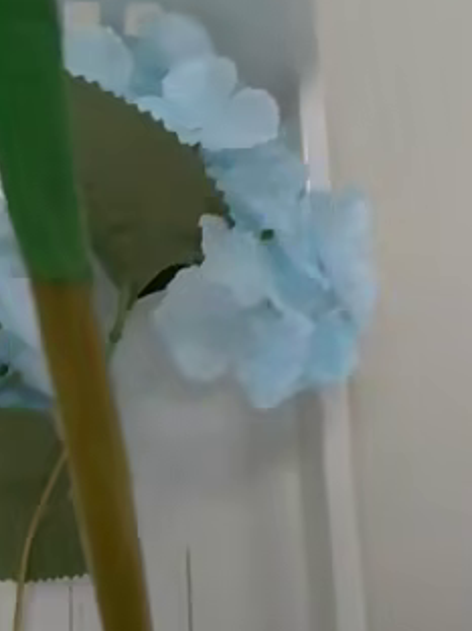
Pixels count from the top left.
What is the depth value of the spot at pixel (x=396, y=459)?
About 0.391 m

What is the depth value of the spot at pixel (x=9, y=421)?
About 0.316 m

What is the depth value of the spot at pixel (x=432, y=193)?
About 0.418 m

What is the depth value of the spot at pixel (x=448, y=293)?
About 0.411 m

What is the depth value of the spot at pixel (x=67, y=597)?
About 0.343 m

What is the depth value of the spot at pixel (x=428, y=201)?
About 0.417 m

